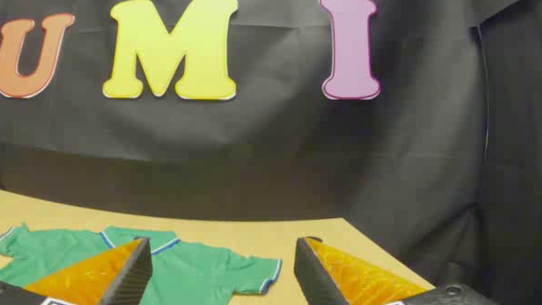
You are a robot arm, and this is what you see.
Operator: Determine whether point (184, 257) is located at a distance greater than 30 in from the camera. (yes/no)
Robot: No
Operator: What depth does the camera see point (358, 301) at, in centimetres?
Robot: 9.2 cm
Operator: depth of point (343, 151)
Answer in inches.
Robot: 29.3 in
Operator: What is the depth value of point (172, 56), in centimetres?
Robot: 66.9 cm
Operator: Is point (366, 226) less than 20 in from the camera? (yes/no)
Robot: No
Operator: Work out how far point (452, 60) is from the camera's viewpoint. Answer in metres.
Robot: 0.699 m
